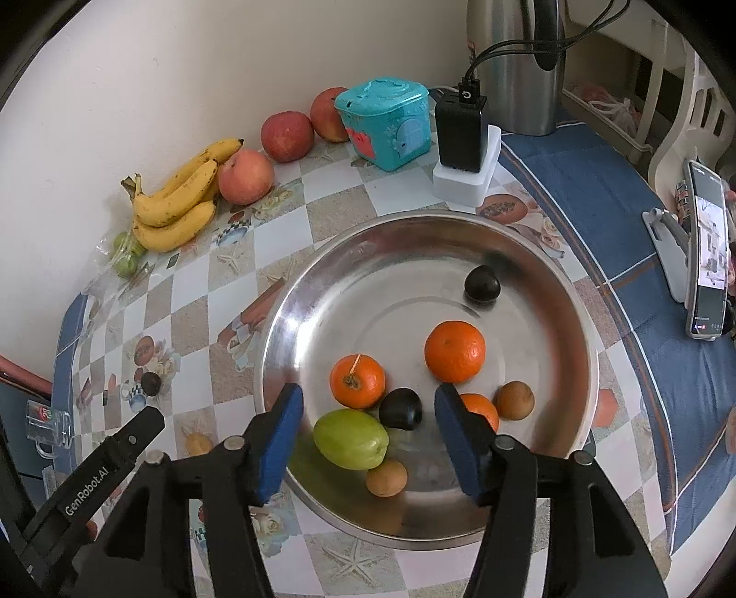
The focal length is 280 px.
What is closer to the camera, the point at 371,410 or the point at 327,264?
the point at 371,410

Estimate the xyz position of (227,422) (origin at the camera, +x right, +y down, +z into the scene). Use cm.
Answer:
(-12.3, 9.4, 21.5)

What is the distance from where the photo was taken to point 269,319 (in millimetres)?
201

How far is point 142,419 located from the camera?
0.406ft

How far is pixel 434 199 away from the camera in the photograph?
249 millimetres

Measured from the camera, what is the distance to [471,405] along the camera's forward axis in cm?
15.0

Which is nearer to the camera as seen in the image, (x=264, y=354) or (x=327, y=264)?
(x=264, y=354)

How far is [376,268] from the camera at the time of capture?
0.225 m

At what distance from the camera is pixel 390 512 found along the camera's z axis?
0.485ft

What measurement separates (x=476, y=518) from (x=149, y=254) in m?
0.542

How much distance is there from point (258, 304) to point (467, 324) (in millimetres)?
184

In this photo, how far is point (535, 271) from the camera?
172mm

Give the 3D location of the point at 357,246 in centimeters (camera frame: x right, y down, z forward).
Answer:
(-0.7, -5.5, 21.5)

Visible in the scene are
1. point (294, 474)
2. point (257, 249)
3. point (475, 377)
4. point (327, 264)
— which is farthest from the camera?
point (257, 249)

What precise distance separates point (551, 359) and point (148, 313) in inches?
17.48

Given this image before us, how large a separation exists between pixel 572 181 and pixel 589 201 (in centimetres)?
3.1

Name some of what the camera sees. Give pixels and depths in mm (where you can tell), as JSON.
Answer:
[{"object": "steel kettle", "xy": [517, 64]}, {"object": "green fruit", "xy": [351, 439], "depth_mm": 154}, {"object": "teal box", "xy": [384, 122], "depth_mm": 217}, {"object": "steel bowl", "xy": [566, 294], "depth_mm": 153}, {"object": "stand", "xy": [676, 276]}, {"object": "white block", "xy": [464, 185], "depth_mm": 217}]

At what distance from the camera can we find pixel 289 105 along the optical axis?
32.4 centimetres
